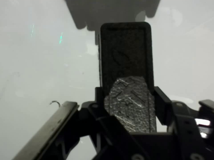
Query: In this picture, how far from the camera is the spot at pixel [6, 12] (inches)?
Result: 8.7 in
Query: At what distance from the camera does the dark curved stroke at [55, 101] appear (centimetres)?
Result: 22.7 cm
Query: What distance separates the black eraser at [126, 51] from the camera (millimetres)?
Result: 154 mm
